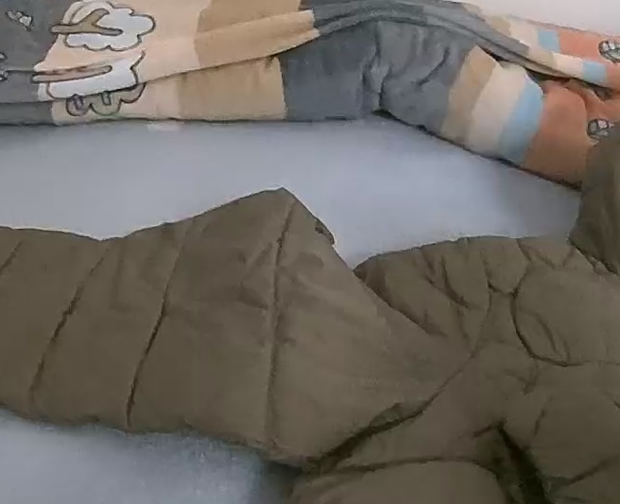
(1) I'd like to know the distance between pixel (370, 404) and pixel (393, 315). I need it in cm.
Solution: About 6.7 centimetres.
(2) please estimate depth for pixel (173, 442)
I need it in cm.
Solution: About 31.9 centimetres.
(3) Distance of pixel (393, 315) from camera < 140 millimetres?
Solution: No.
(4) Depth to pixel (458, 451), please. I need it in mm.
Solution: About 246 millimetres.
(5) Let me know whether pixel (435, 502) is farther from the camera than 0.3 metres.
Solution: No.
